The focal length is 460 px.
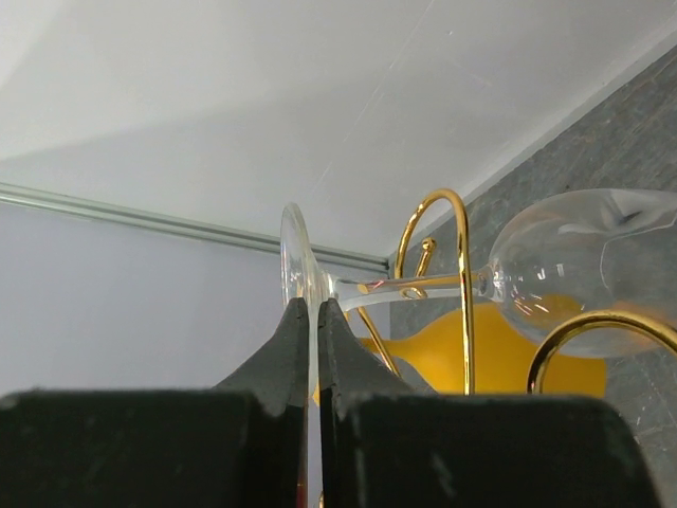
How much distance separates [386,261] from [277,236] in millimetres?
265

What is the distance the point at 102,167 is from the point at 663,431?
0.855 metres

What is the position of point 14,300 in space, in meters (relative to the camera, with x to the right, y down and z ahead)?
(-0.585, 0.083, 0.797)

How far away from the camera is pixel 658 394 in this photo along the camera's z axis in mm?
424

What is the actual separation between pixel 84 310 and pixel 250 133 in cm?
47.1

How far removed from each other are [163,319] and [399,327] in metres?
0.468

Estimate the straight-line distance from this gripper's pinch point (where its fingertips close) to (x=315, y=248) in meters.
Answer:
0.887

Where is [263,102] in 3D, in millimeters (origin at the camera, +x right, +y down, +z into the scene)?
(-103, -209, 627)

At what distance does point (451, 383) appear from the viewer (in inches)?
10.75

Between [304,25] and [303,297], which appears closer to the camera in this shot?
[303,297]

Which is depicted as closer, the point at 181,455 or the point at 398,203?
the point at 181,455

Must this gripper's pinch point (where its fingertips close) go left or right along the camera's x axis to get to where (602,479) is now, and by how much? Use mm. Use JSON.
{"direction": "right", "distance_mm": 25}

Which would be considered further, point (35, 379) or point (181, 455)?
point (35, 379)

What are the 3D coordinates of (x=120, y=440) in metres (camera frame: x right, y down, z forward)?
(-0.015, 0.013, 0.031)

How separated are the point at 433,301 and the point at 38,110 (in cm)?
70.1

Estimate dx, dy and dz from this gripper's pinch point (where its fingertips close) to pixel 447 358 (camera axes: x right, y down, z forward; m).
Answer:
(0.073, 0.045, 0.127)

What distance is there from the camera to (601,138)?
0.539 metres

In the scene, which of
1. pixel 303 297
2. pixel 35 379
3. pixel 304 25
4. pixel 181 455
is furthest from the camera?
pixel 35 379

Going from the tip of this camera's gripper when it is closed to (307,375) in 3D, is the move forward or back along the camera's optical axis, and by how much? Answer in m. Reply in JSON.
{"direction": "back", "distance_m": 0.061}

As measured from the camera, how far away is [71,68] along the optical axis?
1.906 feet

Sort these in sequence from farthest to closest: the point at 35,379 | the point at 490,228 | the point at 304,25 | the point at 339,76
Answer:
the point at 35,379 → the point at 490,228 → the point at 339,76 → the point at 304,25

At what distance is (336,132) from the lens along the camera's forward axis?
2.227 feet

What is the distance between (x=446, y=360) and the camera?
0.276 meters

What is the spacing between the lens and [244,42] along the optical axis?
21.14 inches

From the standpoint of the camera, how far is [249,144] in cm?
71.2

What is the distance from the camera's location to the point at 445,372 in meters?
0.275

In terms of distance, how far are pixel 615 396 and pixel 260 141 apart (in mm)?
561
